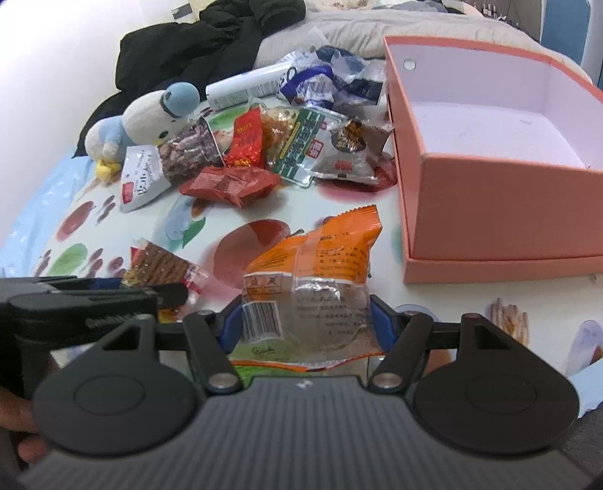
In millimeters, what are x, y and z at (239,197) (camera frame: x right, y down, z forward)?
(-69, -37, 282)

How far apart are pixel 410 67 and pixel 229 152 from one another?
0.304 meters

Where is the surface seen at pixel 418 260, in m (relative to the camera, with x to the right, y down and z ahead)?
(0.079, 0.019, 0.185)

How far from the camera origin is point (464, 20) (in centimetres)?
63.5

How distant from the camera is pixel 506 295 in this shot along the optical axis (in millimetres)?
180

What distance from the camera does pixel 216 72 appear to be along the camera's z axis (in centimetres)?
55.9

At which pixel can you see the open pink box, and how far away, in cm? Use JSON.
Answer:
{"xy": [501, 238], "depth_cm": 14.8}

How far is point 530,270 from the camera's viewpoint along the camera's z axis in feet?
0.553

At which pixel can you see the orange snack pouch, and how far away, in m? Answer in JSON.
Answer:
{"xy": [320, 256], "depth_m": 0.129}

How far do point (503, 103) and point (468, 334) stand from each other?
0.470m

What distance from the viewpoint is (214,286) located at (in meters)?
0.241

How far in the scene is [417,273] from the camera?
0.195 m

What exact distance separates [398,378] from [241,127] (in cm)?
34.7

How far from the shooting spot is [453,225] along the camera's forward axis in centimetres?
15.2

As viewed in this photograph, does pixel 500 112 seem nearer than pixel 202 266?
No

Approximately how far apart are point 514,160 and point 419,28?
2.220ft

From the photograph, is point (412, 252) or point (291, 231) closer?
point (412, 252)

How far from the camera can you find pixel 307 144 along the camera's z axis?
32.0 centimetres

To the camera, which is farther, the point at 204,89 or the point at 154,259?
the point at 204,89
